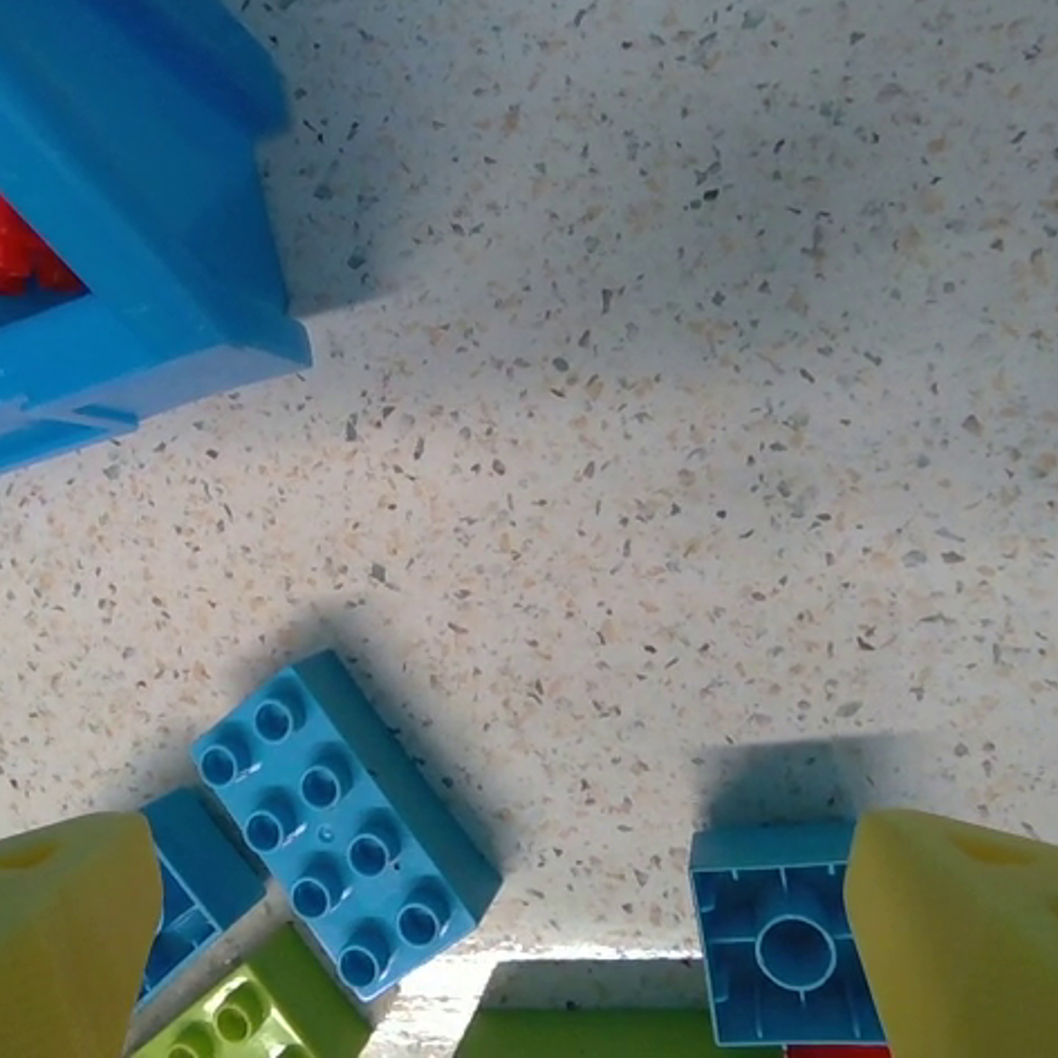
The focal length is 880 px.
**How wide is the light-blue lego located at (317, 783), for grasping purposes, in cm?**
3 centimetres.

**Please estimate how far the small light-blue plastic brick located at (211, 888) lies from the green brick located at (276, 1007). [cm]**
3 centimetres.

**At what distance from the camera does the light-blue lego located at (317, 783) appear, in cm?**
17 centimetres.

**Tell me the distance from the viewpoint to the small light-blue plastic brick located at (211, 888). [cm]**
19 centimetres.

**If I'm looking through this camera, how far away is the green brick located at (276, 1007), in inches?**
7 inches.

